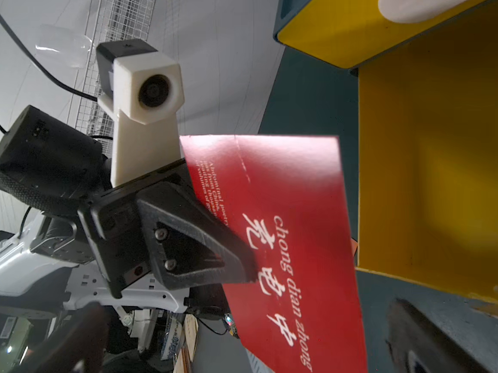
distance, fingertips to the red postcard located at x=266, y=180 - 5.0 cm.
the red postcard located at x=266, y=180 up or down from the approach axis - Up.
